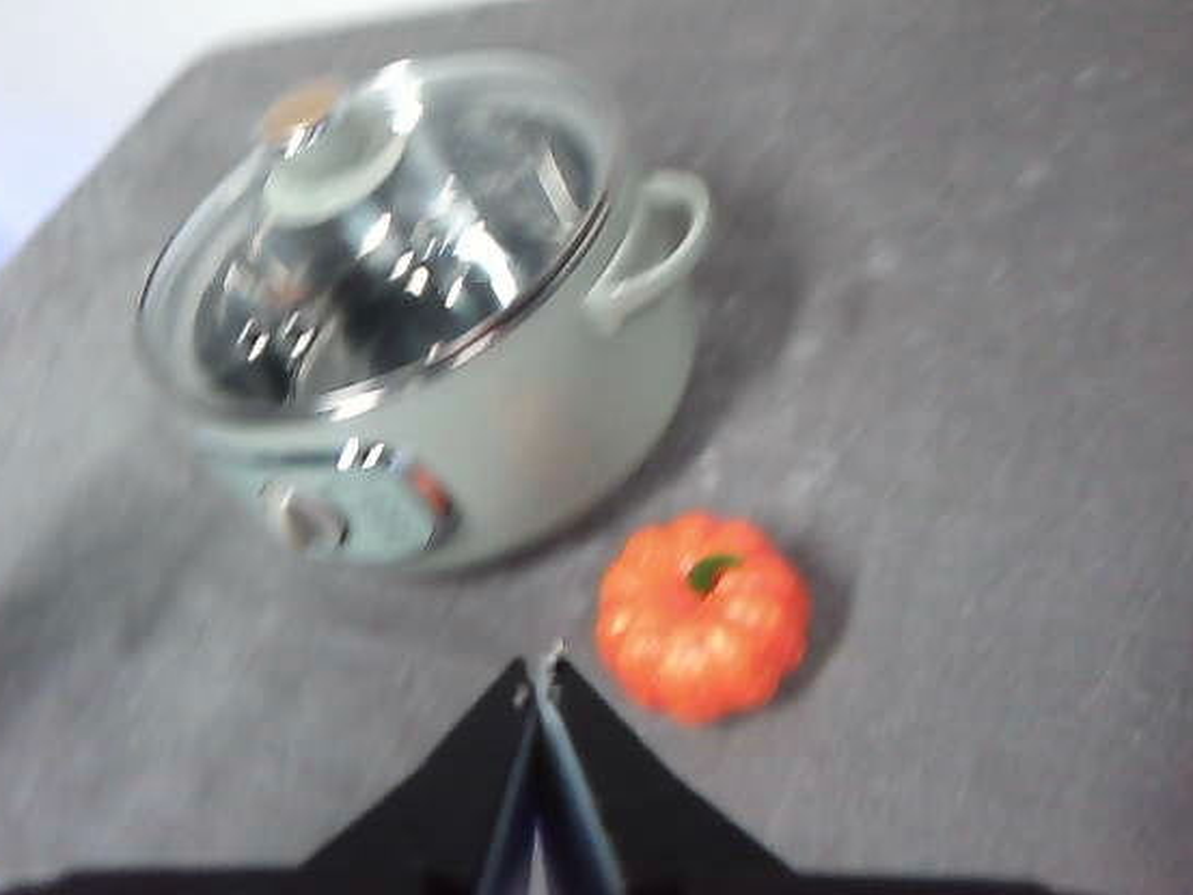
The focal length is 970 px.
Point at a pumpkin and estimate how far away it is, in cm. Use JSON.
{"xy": [704, 615], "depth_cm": 35.7}
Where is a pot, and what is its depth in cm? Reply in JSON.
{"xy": [482, 445], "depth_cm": 38.8}
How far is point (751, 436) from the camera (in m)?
0.46
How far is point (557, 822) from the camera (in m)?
0.10
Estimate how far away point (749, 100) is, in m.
0.62
